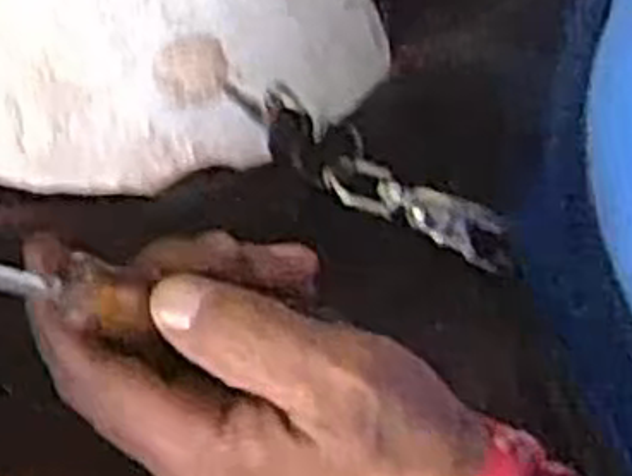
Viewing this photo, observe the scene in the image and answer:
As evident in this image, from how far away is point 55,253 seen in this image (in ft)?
1.140

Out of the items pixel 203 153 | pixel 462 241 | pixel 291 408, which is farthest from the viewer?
pixel 203 153

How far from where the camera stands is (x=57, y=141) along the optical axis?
0.943m

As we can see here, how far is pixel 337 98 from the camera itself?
0.975 metres

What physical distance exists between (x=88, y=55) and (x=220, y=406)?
66.4 cm

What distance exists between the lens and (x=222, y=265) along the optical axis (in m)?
0.371

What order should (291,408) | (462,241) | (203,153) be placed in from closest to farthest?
(291,408)
(462,241)
(203,153)

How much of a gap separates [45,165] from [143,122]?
8.6 cm

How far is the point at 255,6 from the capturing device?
968mm

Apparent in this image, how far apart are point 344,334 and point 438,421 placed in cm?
3.7

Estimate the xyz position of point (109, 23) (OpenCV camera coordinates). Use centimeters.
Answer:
(-16.8, -17.4, 95.3)

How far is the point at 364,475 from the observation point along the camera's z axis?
34.7 cm

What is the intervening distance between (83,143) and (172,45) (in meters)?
0.109

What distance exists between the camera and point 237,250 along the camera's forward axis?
1.238ft

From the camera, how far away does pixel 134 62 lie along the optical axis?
3.145ft

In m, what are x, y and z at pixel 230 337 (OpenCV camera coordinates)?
(-0.024, 0.028, 0.335)

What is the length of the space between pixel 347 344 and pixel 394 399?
0.020m

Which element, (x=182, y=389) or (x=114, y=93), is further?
(x=114, y=93)

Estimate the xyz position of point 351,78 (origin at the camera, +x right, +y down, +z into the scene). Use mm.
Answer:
(29, -131, 979)

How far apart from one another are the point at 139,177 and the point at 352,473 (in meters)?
0.633

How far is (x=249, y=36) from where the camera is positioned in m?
0.971

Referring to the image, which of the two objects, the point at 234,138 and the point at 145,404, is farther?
the point at 234,138

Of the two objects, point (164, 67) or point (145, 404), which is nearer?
point (145, 404)
